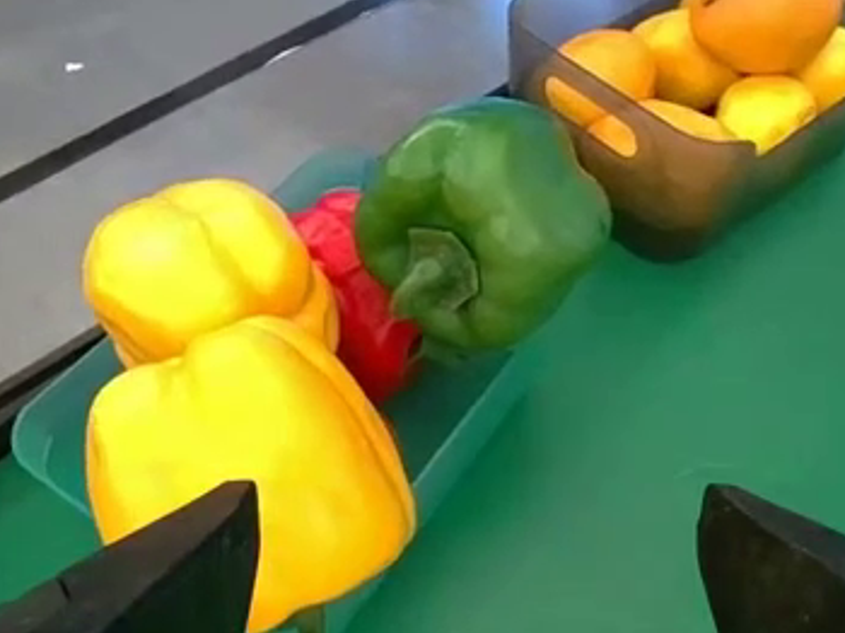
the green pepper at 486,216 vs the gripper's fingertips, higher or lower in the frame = higher
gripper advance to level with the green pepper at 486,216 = 13.8 cm
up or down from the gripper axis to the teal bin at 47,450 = down
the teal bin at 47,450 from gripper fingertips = 20.2 cm
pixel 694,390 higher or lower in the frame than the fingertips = higher
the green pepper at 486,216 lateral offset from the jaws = right 1.2 cm
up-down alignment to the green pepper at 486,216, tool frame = up 2.3 cm
